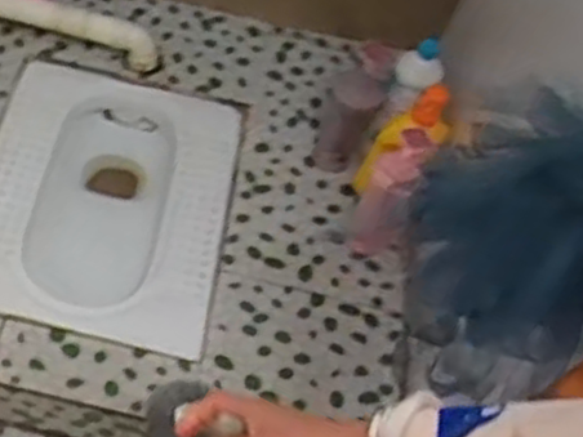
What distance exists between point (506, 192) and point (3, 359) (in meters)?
0.824

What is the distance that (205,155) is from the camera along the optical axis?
5.341ft

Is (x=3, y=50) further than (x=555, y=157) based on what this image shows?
Yes

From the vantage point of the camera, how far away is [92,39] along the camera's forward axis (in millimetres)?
1704

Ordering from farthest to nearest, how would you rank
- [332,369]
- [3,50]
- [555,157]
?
[3,50], [332,369], [555,157]

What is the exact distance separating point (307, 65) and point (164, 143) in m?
0.331

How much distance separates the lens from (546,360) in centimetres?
87.5

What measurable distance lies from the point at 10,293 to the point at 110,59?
539mm

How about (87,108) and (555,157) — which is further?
(87,108)

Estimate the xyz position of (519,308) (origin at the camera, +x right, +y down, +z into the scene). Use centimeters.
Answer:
(19.5, 8.0, 87.6)

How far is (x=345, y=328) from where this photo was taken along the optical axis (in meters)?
1.543

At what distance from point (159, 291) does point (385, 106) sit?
0.494 metres

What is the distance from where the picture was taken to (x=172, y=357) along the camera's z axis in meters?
1.425

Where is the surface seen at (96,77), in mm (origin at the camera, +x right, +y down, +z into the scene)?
(-373, -269, 1717)

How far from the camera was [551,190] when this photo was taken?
2.761 ft

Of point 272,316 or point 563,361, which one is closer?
point 563,361

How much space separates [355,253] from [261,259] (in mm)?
167

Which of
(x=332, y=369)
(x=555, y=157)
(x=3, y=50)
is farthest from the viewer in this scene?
(x=3, y=50)

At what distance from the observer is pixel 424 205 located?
869 mm

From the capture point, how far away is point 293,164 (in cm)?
171.9

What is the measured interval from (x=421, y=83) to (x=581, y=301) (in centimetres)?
78.4

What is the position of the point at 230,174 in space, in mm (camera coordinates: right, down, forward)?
(-113, -78, 1641)

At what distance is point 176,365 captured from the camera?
4.668 ft
